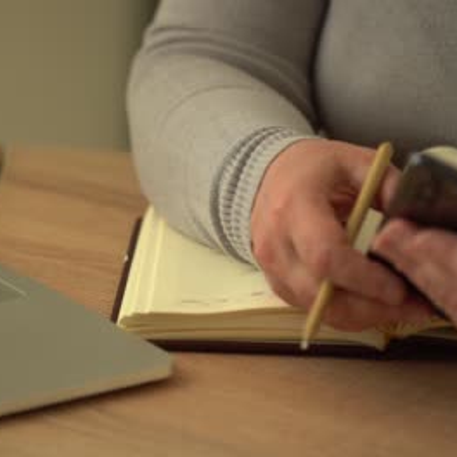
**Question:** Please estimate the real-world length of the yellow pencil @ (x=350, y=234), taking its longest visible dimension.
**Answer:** around 0.12 m

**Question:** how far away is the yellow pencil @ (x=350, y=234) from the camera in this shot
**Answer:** around 1.22 m

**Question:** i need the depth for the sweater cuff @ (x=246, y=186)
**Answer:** around 1.37 m

